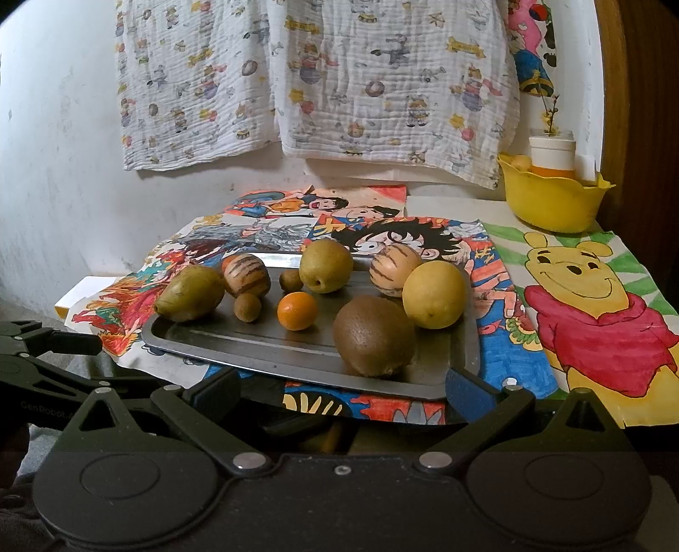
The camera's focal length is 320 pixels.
To reach the green pear seen at (191, 293) from the image centre, should the gripper move towards or away from the image's right edge?
Options: towards | away from
away from
In image coordinates where x increases rightward, what sign, negative or positive, does the horizontal displacement from the round pear seen at (326, 266) to the yellow lemon have?
Options: positive | negative
positive
If the photo is rotated 180 degrees, on which side of the green pear seen at (191, 293) does the round pear seen at (326, 266) appear, right or left?
Options: left | right
left
